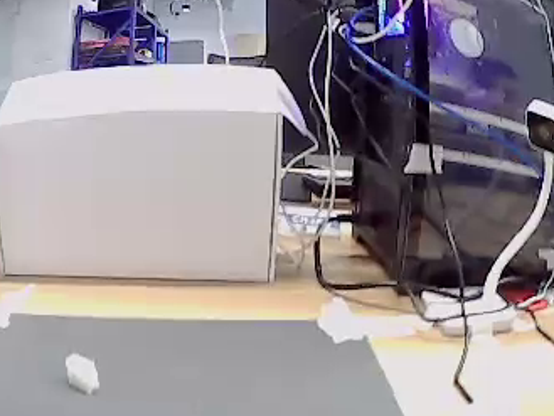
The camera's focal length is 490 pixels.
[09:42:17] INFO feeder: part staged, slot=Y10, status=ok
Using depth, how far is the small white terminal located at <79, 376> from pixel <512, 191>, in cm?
51.6 cm.
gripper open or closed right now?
Can't tell, the gripper isn't visible in this shot.
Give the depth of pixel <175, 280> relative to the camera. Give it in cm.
53.8 cm.
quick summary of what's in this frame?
A workbench with a big white box, a black PC tower with lit parts, a tangle of cables, a camera on a white stand, and a small white piece on a grey mat.
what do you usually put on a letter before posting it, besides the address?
A postage stamp
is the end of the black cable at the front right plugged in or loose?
Loose
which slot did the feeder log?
Y10
